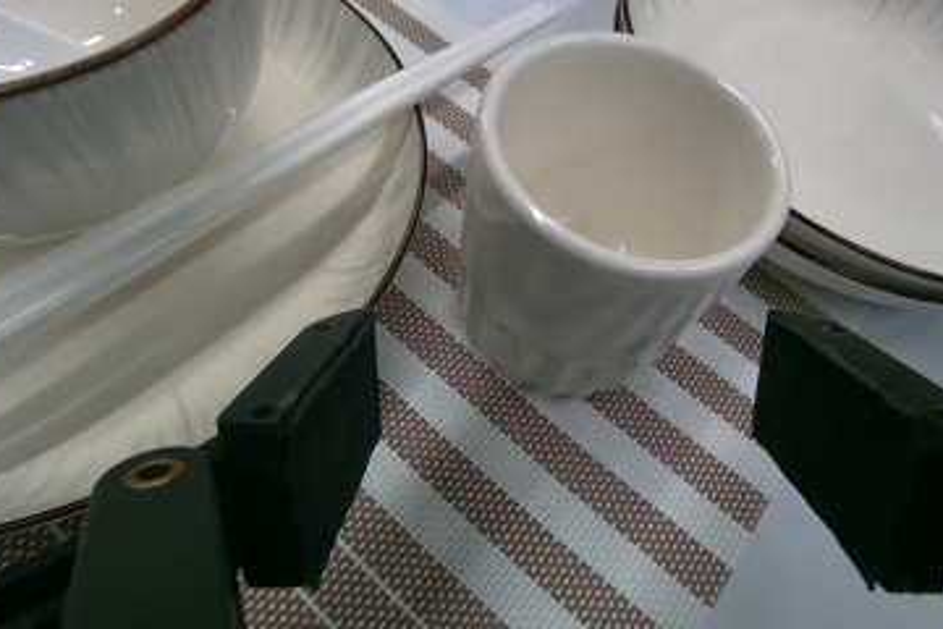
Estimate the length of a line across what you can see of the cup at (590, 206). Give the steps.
Actual span ≈ 5.9 cm
Edges: (483, 99), (698, 314)
Span in pixels = sqrt((698 - 483)^2 + (314 - 99)^2) = 304 px
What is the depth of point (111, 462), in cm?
11.4
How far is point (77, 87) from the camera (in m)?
0.091
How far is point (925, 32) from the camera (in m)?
0.236
